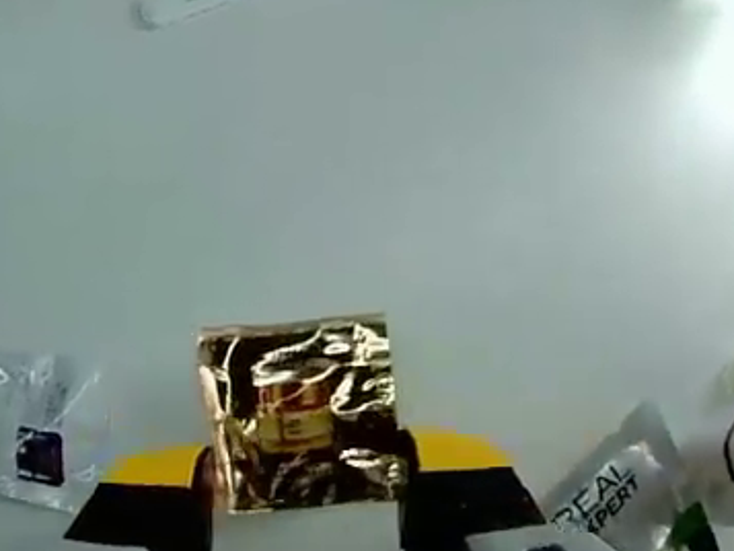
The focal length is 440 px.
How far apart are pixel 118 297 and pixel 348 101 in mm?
146

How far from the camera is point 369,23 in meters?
0.24

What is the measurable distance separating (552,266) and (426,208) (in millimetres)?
63

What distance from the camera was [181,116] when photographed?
0.20 m

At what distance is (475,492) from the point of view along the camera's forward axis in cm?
8.0

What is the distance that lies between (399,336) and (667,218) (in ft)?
0.57

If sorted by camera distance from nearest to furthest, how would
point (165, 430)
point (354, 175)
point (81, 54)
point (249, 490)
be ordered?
point (249, 490)
point (165, 430)
point (354, 175)
point (81, 54)

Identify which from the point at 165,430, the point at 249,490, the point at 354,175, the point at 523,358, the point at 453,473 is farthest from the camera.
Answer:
the point at 354,175

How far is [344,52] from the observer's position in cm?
22.8

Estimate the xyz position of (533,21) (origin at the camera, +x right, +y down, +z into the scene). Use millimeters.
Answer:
(133, -184, 271)

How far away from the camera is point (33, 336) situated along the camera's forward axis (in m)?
0.14

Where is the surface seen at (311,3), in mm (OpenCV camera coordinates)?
(-32, -182, 250)

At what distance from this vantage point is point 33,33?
0.743 feet

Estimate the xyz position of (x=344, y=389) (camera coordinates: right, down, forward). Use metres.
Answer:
(-0.006, 0.035, 0.132)

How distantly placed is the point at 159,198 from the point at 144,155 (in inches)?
1.16

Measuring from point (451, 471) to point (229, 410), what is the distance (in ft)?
0.23

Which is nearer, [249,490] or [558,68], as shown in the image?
[249,490]

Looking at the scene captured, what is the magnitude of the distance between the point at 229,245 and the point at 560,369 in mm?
145

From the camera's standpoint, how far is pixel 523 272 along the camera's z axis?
180mm

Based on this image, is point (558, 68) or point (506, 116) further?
point (558, 68)

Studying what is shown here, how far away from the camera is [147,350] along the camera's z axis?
0.491 ft

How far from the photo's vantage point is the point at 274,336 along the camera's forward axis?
135 mm

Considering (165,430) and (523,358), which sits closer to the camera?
(165,430)
